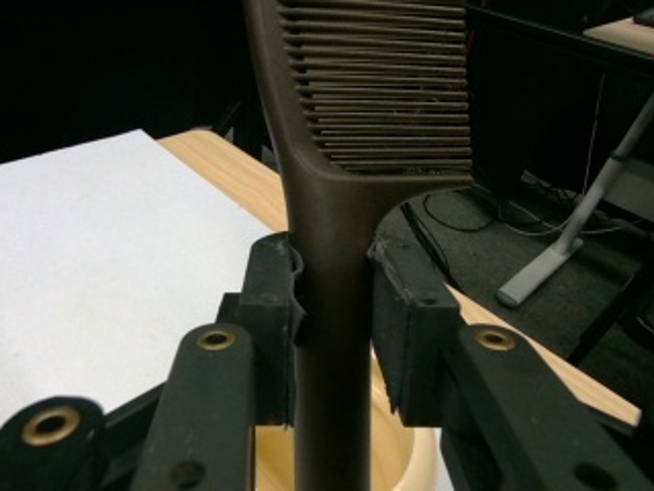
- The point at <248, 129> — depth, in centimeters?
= 153
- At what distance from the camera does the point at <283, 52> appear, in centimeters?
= 9
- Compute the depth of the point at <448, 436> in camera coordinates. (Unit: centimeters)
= 7
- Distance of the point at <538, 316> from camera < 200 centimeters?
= Yes
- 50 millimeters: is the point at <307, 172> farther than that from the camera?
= Yes
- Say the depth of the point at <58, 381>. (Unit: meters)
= 0.27
